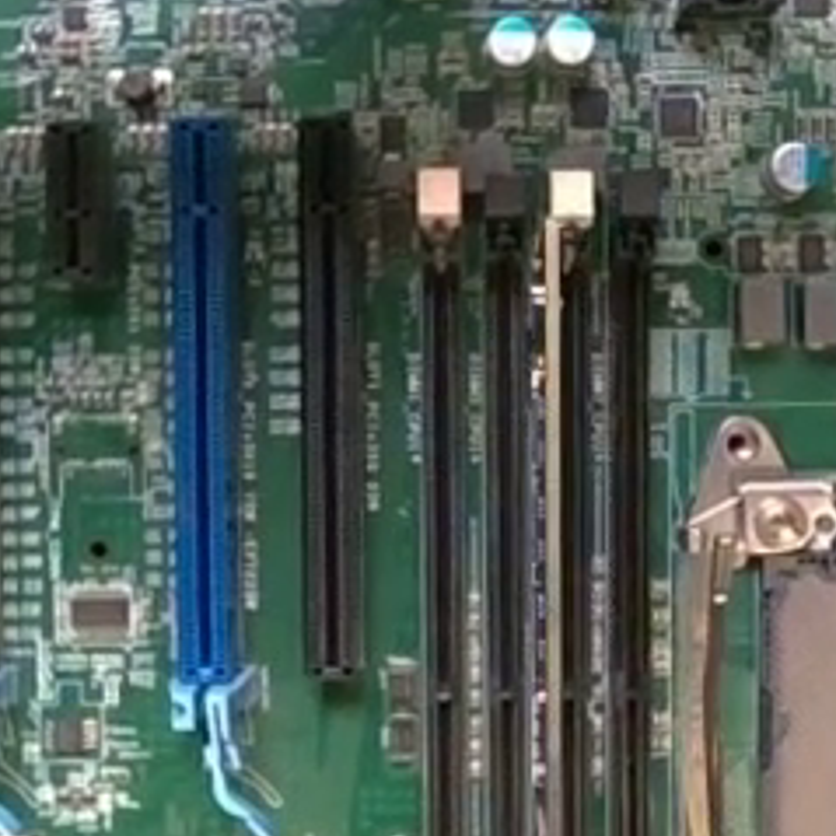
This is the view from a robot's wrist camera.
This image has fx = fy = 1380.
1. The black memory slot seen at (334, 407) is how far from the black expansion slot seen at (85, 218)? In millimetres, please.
50
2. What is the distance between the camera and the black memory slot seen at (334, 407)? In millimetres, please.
225
